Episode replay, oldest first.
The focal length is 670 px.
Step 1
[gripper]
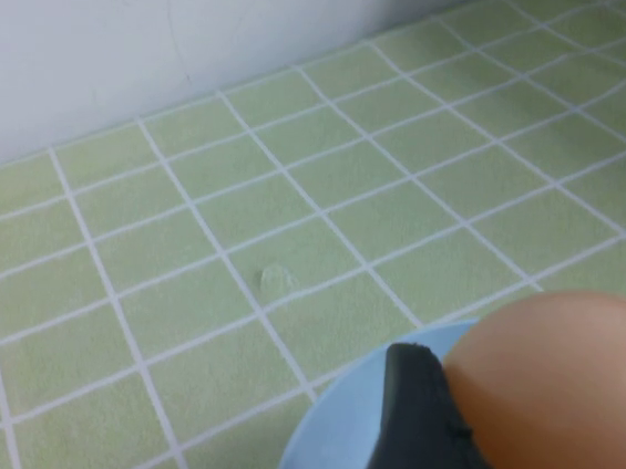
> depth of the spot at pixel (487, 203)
340 millimetres
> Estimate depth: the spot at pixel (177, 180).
386 millimetres
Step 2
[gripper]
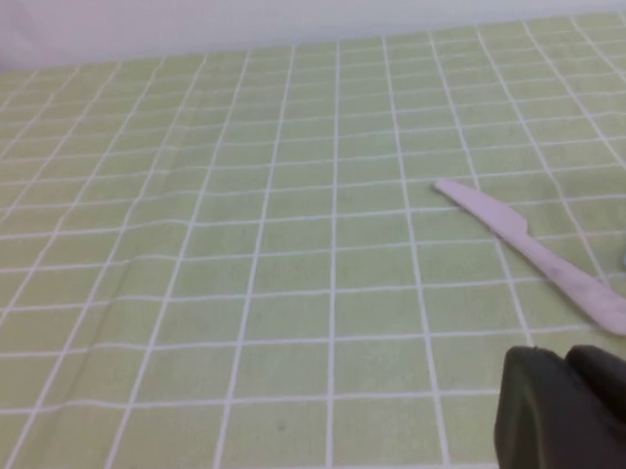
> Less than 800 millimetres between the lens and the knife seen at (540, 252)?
Yes
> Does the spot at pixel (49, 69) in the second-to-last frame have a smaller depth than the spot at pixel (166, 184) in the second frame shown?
Yes
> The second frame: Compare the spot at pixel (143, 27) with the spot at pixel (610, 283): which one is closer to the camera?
The spot at pixel (610, 283)
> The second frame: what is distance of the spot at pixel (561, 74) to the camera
617 millimetres
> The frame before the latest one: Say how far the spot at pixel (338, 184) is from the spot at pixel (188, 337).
124 millimetres
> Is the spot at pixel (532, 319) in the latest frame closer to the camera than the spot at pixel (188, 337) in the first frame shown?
No
